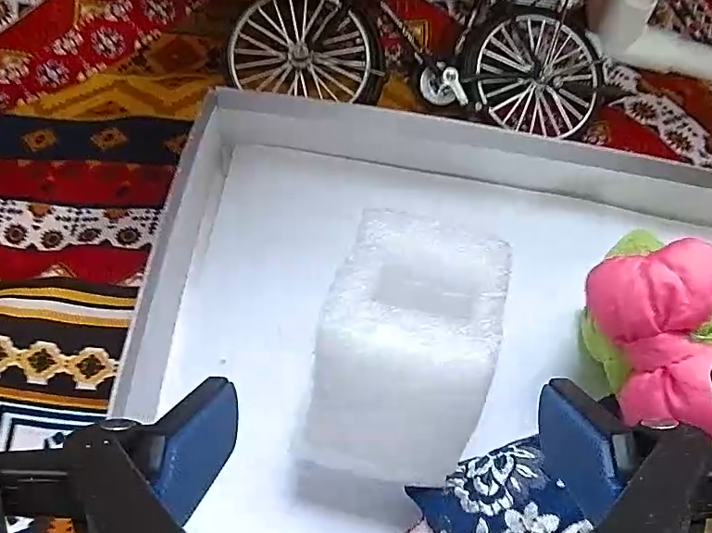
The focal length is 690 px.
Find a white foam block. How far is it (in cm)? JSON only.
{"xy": [409, 331], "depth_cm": 17.3}
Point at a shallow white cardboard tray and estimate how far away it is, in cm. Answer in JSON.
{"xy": [276, 177], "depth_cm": 26.5}
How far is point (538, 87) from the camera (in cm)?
31.1
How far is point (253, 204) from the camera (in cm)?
25.8
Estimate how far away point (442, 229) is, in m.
0.208
